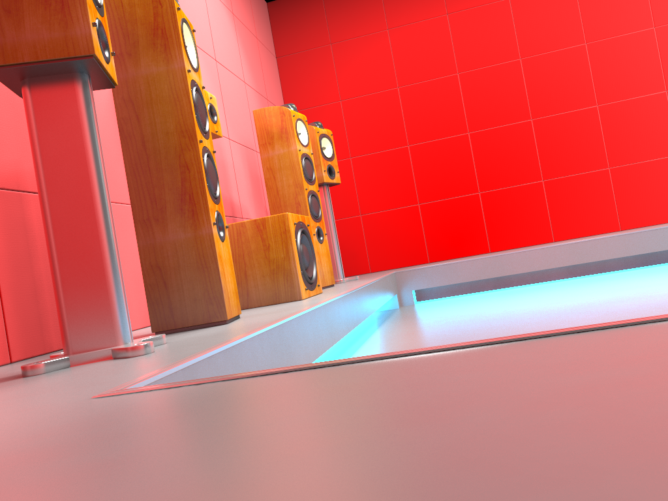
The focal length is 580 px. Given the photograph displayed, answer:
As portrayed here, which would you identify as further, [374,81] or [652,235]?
[374,81]

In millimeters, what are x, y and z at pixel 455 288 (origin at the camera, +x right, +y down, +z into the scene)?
(877, 272, 4194)

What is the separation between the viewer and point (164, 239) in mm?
1705

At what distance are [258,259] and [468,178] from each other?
9.32 feet

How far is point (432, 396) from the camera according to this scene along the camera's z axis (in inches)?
18.0

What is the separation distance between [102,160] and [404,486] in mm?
1201

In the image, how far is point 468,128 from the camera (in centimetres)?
475

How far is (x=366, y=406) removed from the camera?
0.46m

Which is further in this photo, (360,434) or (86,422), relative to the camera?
(86,422)

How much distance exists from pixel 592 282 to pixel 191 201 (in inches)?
105

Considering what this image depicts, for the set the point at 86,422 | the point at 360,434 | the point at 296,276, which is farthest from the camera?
the point at 296,276

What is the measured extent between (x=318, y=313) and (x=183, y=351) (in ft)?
2.46

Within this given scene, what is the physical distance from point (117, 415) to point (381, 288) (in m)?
2.74

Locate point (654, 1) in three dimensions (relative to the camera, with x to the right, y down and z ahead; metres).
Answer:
(2.46, -1.91, 4.45)

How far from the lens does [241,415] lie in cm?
50

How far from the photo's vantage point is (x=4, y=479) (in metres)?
0.43

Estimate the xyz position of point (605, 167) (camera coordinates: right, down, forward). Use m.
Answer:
(2.13, -0.65, 4.53)

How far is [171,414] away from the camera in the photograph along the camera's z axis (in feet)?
1.84

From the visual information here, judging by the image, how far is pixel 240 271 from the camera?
2383mm

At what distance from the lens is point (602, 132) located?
4536 millimetres

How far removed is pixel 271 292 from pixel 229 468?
2.00 metres

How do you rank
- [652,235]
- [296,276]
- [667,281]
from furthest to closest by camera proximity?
[652,235]
[667,281]
[296,276]

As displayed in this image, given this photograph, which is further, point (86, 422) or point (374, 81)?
point (374, 81)
